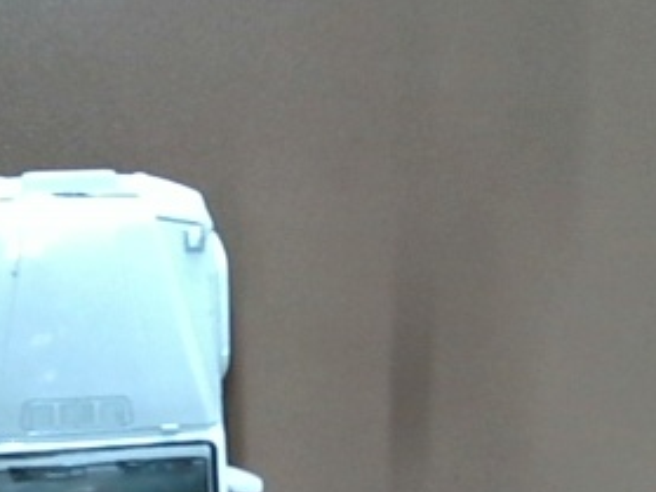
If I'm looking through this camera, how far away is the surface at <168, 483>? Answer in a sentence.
The camera is 5.1 in from the surface at <168, 483>.
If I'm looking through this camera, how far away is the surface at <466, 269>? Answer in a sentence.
The camera is 7.1 in from the surface at <466, 269>.
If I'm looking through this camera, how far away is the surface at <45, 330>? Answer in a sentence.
The camera is 5.1 in from the surface at <45, 330>.
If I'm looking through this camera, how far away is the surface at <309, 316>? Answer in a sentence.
The camera is 6.8 in from the surface at <309, 316>.
